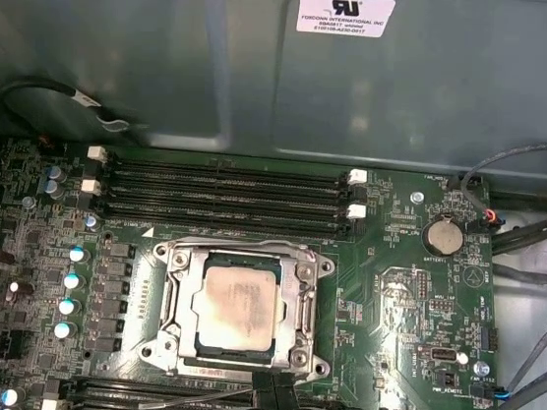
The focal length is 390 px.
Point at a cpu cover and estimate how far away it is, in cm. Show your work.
Pixel: (184, 296)
Opposite edges: (231, 370), (237, 240)
Apparent size = sqrt((237 - 231)^2 + (370 - 240)^2) = 130 px
True size ≈ 7.0 cm
Depth = focal length * true size / apparent size = 390 * 7.0 / 130 = 21.0 cm
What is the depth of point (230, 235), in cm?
22.4
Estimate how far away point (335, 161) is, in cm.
23.3
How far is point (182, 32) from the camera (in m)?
0.147
